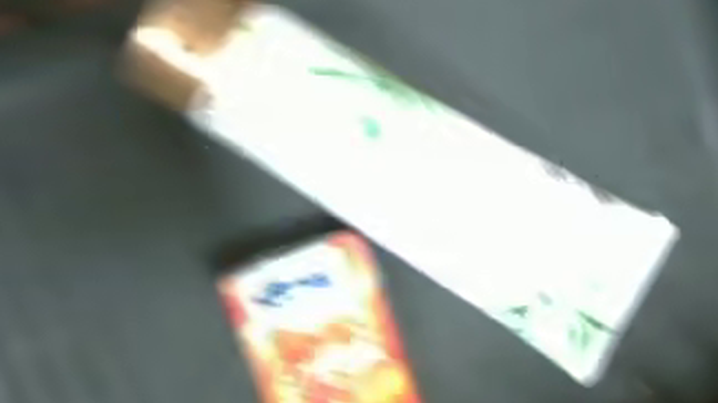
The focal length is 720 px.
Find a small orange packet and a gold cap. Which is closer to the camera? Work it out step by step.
Small orange packet: at (322, 344), depth ≈ 26.0 cm
Gold cap: at (187, 36), depth ≈ 22.4 cm
Comparison: 22.4 < 26.0
Closer to the camera: gold cap
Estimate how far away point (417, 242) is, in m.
0.260
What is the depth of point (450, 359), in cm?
29.6
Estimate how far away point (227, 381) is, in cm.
28.0
